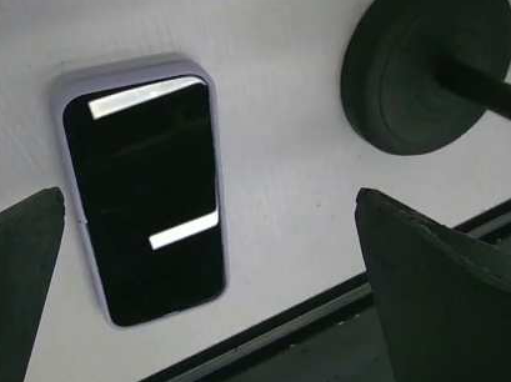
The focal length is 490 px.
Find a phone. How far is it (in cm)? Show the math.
Pixel: (138, 125)
Edges: (76, 205), (219, 174)
Span in the image = √((219 − 76)² + (205 − 174)²) = 146 px
Actual span ≈ 7.4 cm
Depth = focal length × actual span / span in the image = 490 × 7.4 / 146 = 24.8 cm
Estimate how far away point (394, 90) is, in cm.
27.1
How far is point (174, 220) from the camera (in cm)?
26.4
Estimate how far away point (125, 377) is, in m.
0.32
